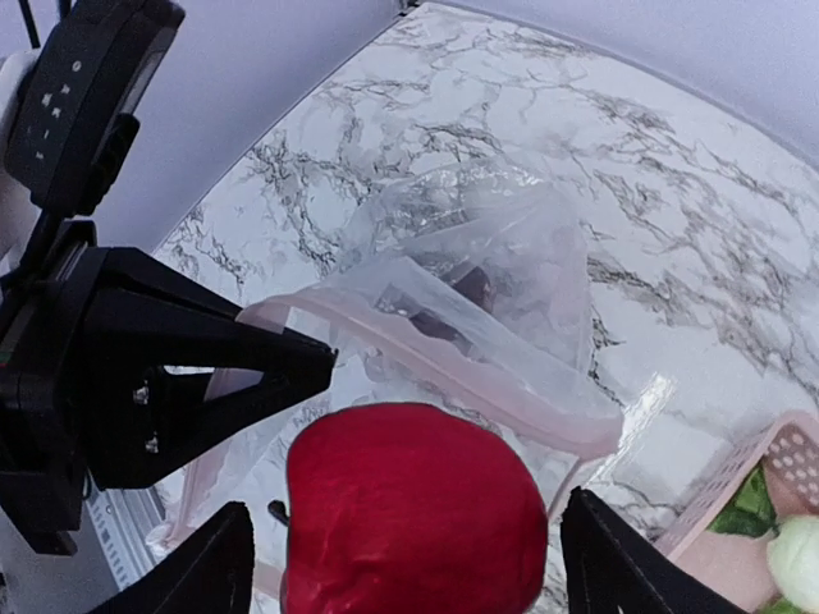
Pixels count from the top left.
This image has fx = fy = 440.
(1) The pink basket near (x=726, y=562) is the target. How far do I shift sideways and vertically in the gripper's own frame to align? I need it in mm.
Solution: 228 mm to the right, then 168 mm down
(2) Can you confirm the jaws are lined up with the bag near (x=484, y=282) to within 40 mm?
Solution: No
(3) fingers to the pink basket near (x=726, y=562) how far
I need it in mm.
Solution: Roughly 287 mm
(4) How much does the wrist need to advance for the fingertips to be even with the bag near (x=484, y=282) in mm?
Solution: Roughly 274 mm
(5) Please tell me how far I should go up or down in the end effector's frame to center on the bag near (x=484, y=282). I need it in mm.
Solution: 56 mm down
